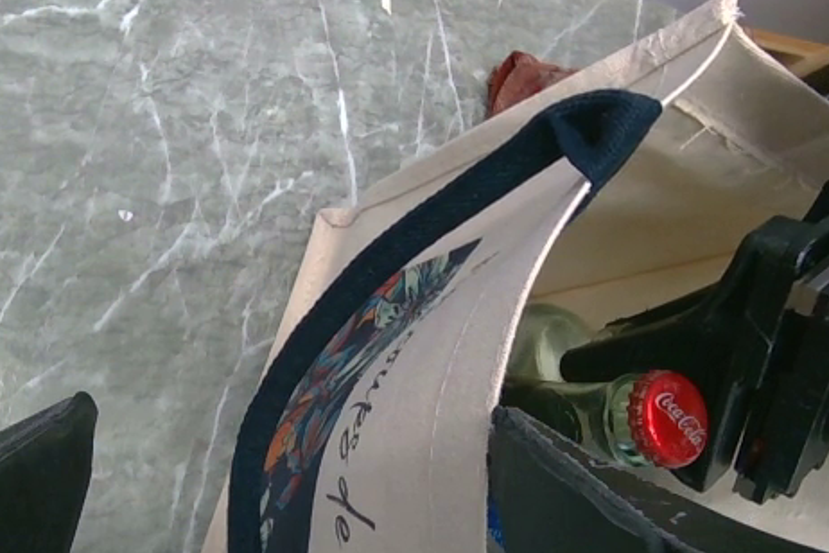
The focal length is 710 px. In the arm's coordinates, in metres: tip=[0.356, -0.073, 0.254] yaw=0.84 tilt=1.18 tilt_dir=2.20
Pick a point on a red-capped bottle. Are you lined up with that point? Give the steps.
Red-capped bottle: at (639, 421)
Where the gripper would land if lowered vertically: (94, 468)
Error right in the image ≈ 0.104 m
Error up in the image ≈ 0.006 m
Image right, in the arm's axes = (cos(yaw), sin(yaw)) = (cos(0.84), sin(0.84)) = (0.667, 0.745)
Image up, in the arm's axes = (-sin(yaw), cos(yaw)) = (-0.745, 0.667)
Move = error right × image right + error up × image up = 0.104 × (0.667, 0.745) + 0.006 × (-0.745, 0.667) = (0.065, 0.081) m
Target = tip + move = (0.356, -0.073) + (0.065, 0.081) = (0.421, 0.008) m
Distance to move = √(0.065² + 0.081²) = 0.104 m
Lined up (within 0.02 m)? 0.104 ≥ 0.02, so no
